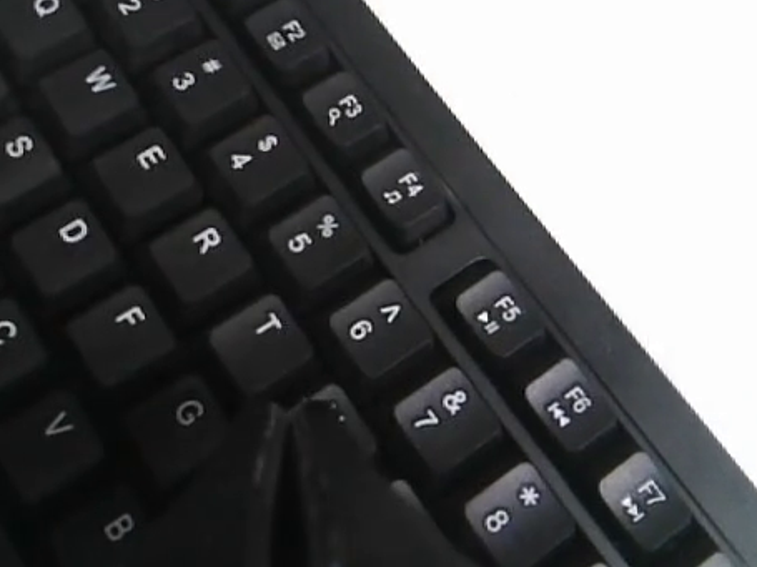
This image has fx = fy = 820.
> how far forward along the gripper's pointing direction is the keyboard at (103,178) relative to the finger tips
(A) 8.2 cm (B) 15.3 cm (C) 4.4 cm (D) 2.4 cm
C
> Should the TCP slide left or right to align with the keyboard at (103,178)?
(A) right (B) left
B
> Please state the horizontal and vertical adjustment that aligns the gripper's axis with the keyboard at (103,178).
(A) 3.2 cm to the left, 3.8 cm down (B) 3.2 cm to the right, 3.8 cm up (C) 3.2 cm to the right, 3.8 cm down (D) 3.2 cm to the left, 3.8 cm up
D
